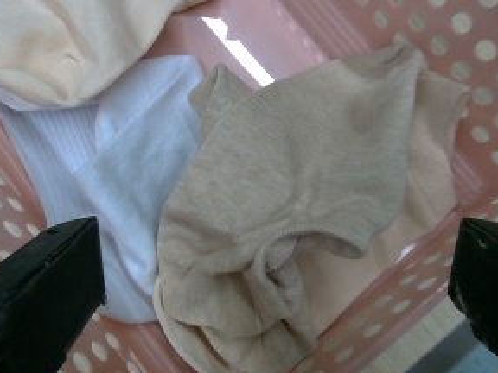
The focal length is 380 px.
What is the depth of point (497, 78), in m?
0.156
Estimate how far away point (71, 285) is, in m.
0.078
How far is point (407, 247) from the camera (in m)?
0.189
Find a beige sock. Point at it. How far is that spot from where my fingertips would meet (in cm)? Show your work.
Where the fingertips would meet: pixel (272, 228), depth ≈ 11.2 cm
Beige sock: pixel (298, 182), depth ≈ 15.7 cm
Ahead = object depth - fingertip depth = 15.7 - 11.2 = 4.5 cm
Right of the fingertips ≈ 1.4 cm
Down from the fingertips ≈ -1.7 cm
Distance = √(ahead² + right² + down²) = √(4.5² + 1.4² + (-1.7)²) = 5.0 cm
